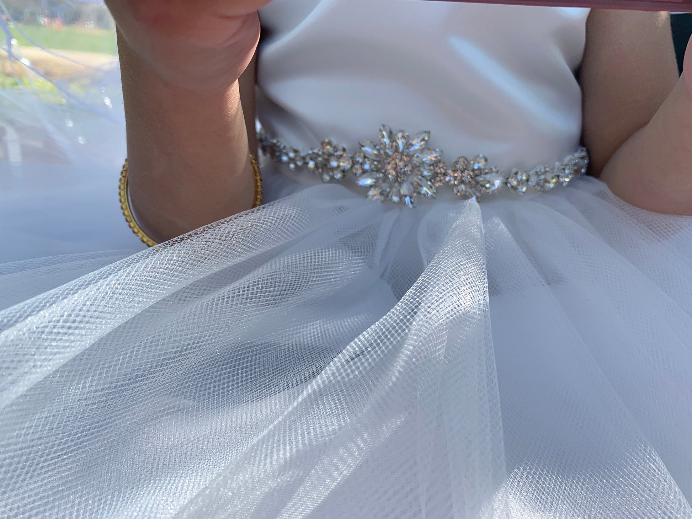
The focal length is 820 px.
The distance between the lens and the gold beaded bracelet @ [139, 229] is 33.2 centimetres.
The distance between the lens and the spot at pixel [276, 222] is 30.5 centimetres.
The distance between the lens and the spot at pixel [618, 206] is 34.1 centimetres.
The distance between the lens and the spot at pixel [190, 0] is 22.5 centimetres.
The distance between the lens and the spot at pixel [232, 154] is 31.0 centimetres.
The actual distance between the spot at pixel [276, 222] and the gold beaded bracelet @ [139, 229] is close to 6.4 centimetres.
